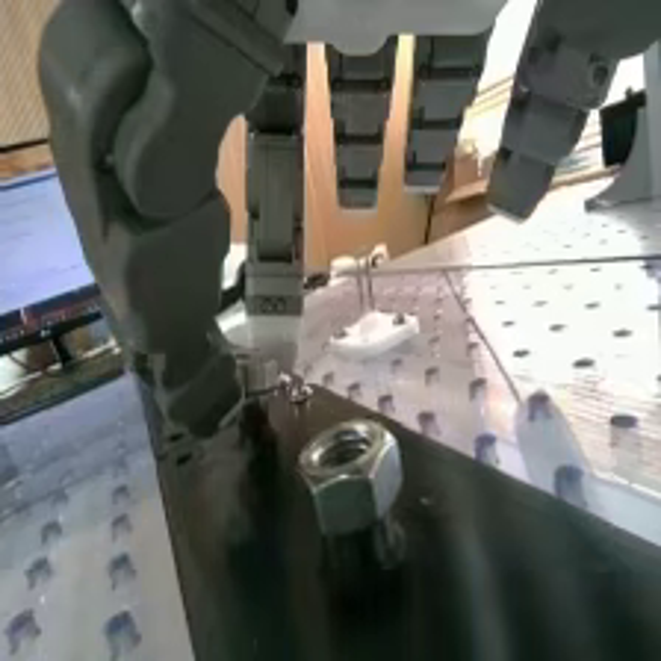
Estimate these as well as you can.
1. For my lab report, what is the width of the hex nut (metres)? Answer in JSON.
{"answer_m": 0.018}
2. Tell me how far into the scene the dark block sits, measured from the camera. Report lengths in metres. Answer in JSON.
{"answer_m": 0.073}
